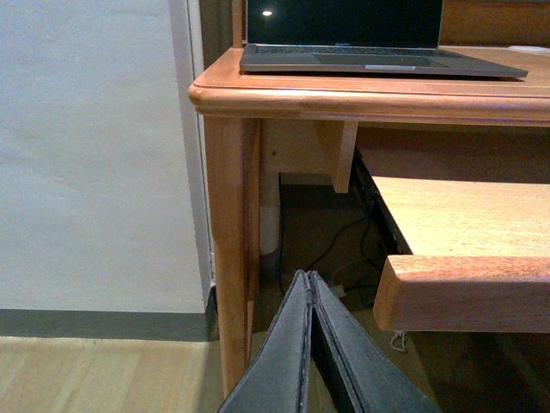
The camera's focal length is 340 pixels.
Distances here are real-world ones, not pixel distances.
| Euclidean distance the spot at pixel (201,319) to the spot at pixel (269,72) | 702 mm |
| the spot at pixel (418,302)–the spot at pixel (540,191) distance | 219 mm |
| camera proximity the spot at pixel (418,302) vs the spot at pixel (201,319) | The spot at pixel (418,302) |
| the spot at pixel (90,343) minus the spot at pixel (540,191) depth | 584 mm |
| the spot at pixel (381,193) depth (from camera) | 298 mm |
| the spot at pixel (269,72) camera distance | 351 mm |
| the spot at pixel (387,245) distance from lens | 269 mm |
